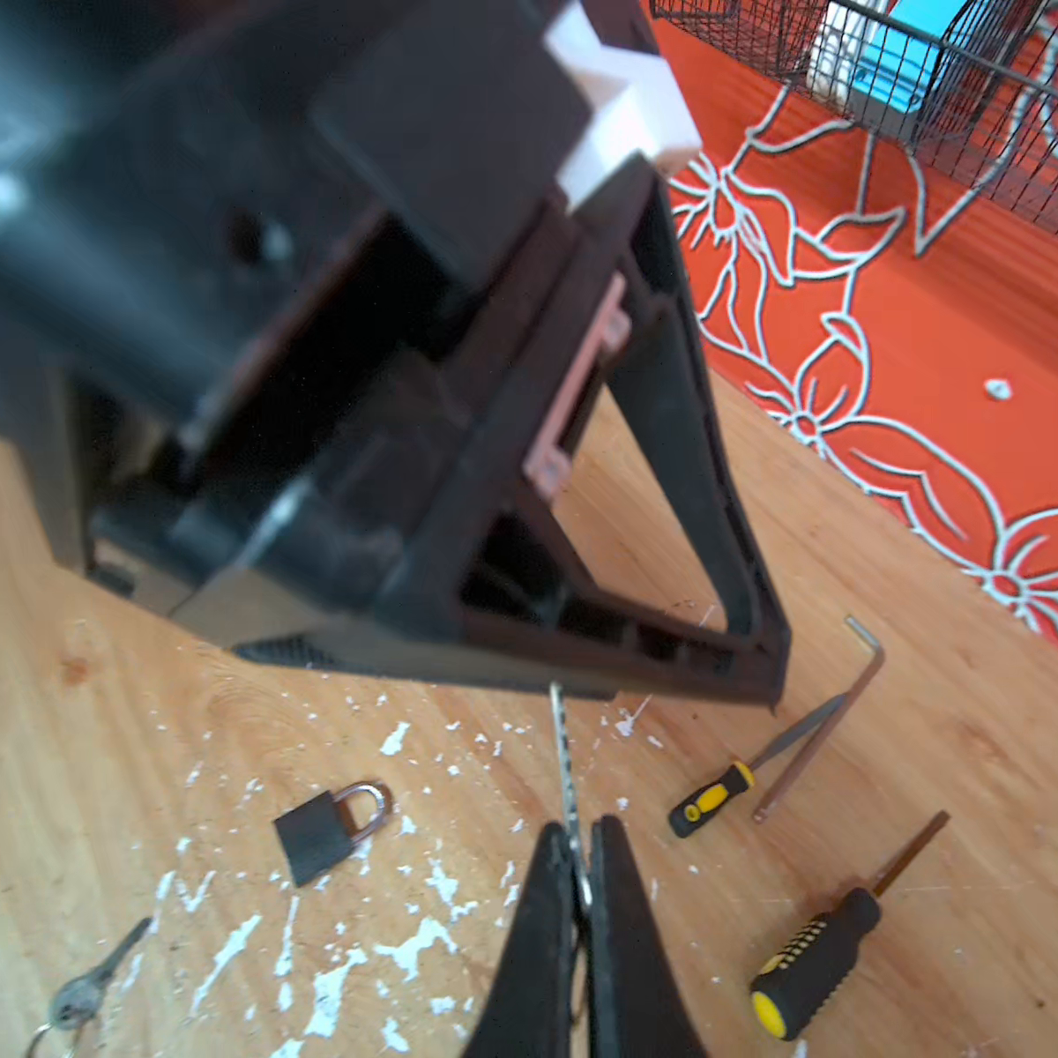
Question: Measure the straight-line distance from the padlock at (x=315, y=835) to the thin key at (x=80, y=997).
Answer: 99 mm.

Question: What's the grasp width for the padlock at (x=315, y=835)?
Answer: 32 mm.

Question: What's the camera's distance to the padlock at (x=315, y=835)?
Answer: 295 mm.

